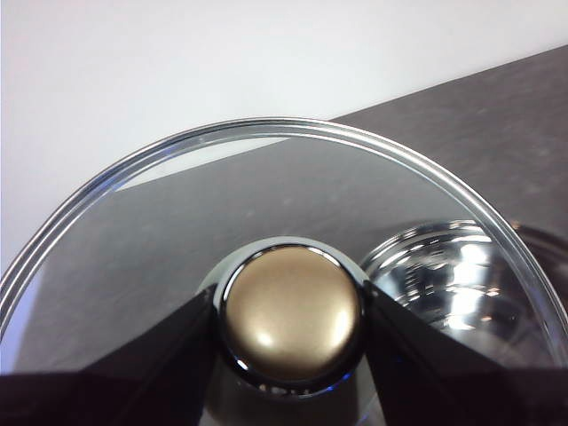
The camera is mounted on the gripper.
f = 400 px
Input: depth from camera for the round knob seen at (293, 308)
Output: Approximately 10.4 cm.
Input: How wide does the round knob seen at (293, 308) measure?
Output: Approximately 3.5 cm.
Input: Give me the range from the camera to the lid seen at (129, 248).
Output: Approximately 70.7 cm.
